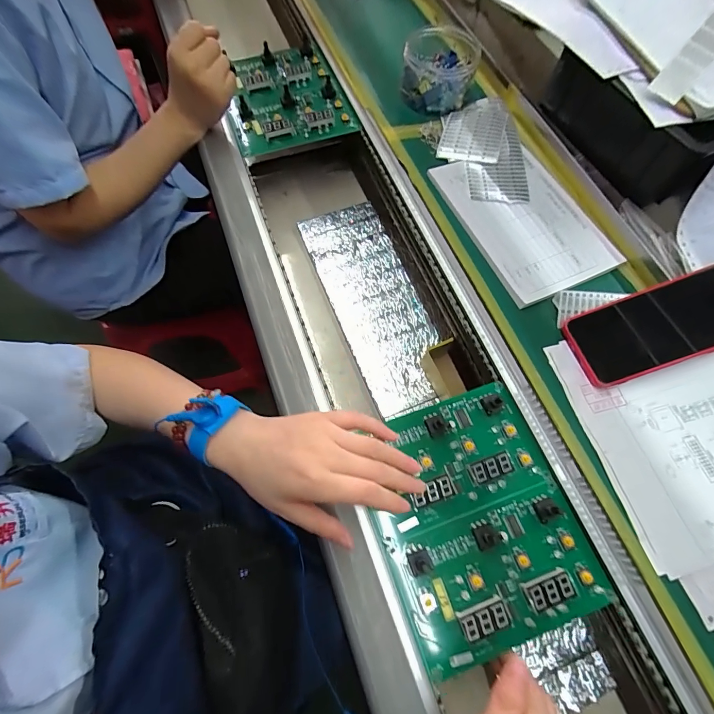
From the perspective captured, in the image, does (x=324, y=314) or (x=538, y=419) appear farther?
(x=324, y=314)

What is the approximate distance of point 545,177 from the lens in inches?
18.27

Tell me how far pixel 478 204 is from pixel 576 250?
121 mm

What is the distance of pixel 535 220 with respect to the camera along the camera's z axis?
43.8cm

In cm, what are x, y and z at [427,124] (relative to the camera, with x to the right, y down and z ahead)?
(9.3, -30.7, 49.6)

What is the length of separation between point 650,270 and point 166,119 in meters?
0.58

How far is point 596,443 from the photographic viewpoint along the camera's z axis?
34.6 centimetres

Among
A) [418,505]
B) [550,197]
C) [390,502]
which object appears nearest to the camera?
[390,502]

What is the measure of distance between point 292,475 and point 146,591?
0.13 m

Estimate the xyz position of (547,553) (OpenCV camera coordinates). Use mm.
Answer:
(162, 167, 320)

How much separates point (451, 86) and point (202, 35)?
30.9cm

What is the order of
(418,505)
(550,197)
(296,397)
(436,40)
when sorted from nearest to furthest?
(418,505) → (296,397) → (550,197) → (436,40)

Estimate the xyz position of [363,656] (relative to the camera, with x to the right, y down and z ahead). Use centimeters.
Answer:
(0.5, 22.9, 28.6)

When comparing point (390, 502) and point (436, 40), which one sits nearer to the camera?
point (390, 502)

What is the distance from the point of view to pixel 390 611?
284 millimetres

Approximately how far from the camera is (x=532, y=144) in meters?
0.48

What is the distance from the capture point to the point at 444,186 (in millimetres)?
457

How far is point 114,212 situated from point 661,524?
697mm

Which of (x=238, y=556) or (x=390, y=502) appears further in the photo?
(x=238, y=556)

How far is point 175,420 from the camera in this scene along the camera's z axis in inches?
11.31

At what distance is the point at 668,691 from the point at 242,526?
15.52 inches

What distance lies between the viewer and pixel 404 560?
317 mm

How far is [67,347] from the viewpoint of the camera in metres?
0.34
